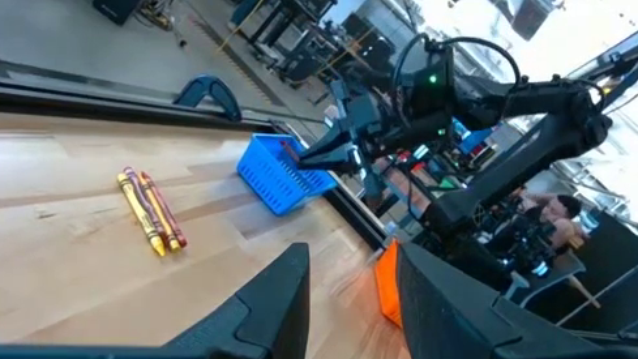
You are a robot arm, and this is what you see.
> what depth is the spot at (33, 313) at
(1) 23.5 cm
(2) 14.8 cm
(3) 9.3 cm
(1)
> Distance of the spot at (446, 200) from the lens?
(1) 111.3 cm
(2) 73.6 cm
(2)
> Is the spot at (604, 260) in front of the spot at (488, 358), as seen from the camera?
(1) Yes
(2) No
(2)
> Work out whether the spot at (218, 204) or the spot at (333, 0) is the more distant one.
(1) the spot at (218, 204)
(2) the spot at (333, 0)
(2)
